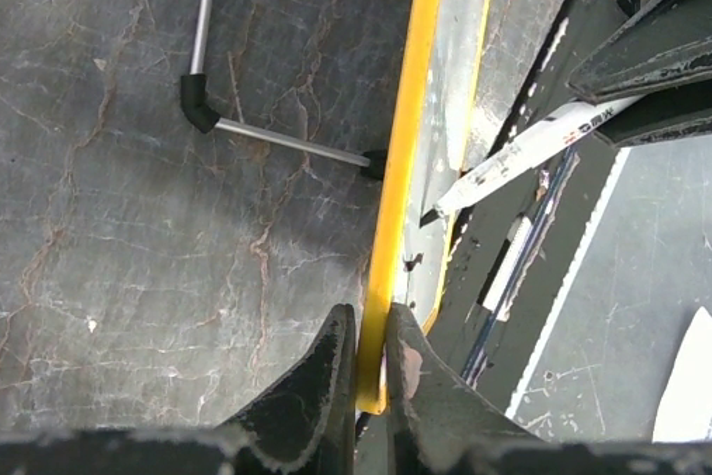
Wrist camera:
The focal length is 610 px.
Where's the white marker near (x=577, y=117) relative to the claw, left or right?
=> For alignment with the white marker near (x=577, y=117), the direction of travel is right.
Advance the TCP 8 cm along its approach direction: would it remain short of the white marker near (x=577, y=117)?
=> no
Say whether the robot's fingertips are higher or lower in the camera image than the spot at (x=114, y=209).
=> In the camera image, the robot's fingertips appear lower than the spot at (x=114, y=209).
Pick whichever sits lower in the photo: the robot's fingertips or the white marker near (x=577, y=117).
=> In the photo, the robot's fingertips appear lower than the white marker near (x=577, y=117).
